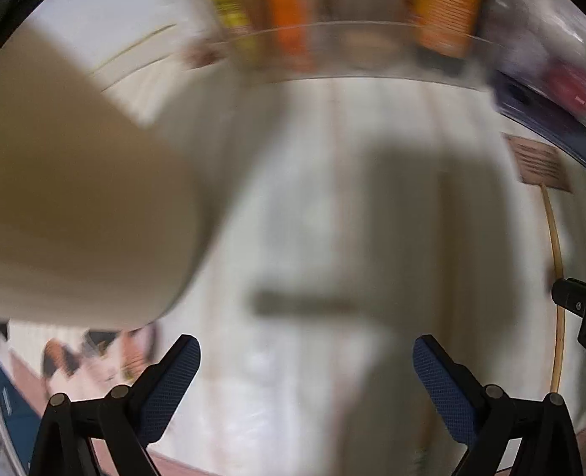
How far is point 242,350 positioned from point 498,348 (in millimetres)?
156

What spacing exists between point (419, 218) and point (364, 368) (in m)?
0.090

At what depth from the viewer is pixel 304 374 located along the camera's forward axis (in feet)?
0.424

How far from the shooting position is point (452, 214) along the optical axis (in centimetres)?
13.2

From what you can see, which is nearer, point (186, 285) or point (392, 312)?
point (392, 312)

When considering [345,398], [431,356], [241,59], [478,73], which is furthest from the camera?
[241,59]

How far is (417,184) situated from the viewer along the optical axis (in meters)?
0.141

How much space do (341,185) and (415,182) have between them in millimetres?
46

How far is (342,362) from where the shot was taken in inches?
4.98

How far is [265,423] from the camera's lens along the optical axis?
0.414 feet

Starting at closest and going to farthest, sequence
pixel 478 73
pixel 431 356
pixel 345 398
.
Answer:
pixel 431 356 < pixel 345 398 < pixel 478 73

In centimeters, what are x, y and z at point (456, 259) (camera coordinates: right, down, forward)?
(9.3, 1.1, 12.6)

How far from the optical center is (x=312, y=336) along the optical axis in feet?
0.438

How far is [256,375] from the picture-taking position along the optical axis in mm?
135

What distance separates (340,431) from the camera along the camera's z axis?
0.380 feet

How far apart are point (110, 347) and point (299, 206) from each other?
0.192m

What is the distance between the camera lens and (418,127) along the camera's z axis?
149mm

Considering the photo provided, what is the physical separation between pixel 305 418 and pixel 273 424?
0.021 metres

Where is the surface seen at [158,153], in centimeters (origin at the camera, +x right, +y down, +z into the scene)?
(-7.5, -4.8, 12.4)

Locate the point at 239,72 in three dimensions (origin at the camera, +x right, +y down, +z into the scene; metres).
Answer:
(-0.050, -0.152, 0.198)

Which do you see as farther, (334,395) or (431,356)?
(334,395)
